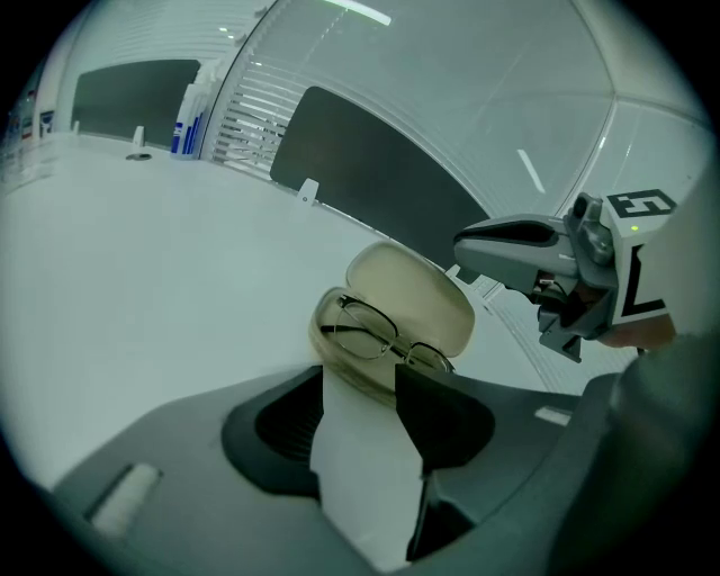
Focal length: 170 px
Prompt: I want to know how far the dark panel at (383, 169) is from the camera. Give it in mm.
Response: Measured from the camera, the dark panel at (383, 169) is 369 mm away.

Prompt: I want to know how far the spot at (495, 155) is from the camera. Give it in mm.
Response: Measured from the camera, the spot at (495, 155) is 380 mm away.

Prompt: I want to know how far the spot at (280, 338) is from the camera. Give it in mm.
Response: Measured from the camera, the spot at (280, 338) is 129 mm away.

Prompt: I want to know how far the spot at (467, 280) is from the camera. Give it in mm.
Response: Measured from the camera, the spot at (467, 280) is 641 mm away.

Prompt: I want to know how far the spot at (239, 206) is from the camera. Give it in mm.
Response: Measured from the camera, the spot at (239, 206) is 229 mm away.

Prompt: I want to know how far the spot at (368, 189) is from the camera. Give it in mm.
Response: Measured from the camera, the spot at (368, 189) is 398 mm away.

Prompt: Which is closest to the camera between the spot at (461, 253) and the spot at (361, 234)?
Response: For the spot at (461, 253) versus the spot at (361, 234), closer to the camera is the spot at (461, 253).

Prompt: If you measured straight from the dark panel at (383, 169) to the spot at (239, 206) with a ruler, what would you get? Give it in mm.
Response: A string stretched from the dark panel at (383, 169) to the spot at (239, 206) would measure 329 mm.

